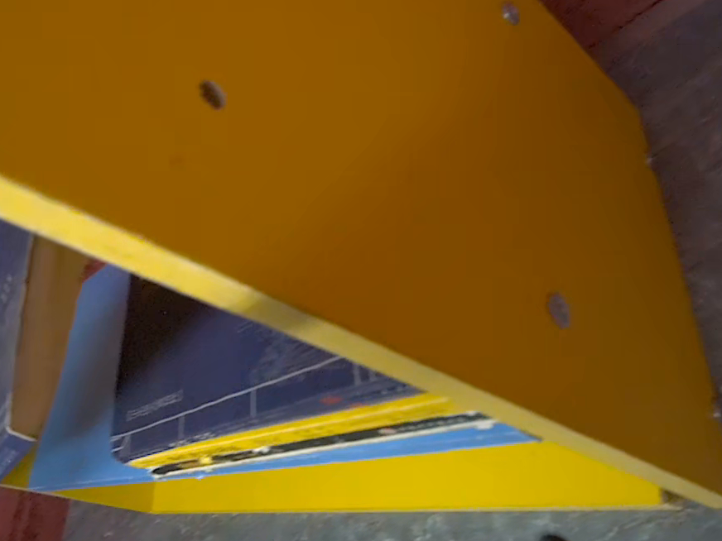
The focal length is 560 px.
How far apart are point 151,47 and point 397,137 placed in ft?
0.247

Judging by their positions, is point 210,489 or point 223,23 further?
point 210,489

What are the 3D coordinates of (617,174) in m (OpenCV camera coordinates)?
(0.114, -0.043, 0.291)

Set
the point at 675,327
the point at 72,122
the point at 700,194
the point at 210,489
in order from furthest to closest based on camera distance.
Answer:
the point at 210,489 > the point at 700,194 > the point at 675,327 > the point at 72,122

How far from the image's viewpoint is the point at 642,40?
14.85 inches

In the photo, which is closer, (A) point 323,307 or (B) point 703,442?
(A) point 323,307

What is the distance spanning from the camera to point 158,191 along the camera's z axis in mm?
93

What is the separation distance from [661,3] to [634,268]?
21.6cm

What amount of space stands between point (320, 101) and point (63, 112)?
67 millimetres

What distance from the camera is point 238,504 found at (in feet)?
1.550

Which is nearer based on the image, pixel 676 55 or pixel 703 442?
pixel 703 442

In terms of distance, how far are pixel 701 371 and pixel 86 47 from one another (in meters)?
0.284

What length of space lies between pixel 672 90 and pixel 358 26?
256 mm

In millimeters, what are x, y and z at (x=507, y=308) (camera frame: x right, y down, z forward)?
(40, 10, 173)

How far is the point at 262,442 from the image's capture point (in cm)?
22.8

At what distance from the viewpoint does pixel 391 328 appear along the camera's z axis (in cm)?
13.1

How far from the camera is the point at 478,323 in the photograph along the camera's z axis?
0.159m

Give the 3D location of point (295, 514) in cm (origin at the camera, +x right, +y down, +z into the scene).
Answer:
(-5.5, 17.8, 43.8)

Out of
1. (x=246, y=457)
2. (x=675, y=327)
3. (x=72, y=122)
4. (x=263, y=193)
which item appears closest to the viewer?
(x=72, y=122)

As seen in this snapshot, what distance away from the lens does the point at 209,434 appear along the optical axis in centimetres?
22.2

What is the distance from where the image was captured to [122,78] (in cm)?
9.4

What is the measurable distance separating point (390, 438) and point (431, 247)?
8.5cm

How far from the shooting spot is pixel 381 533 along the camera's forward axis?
38.1 centimetres
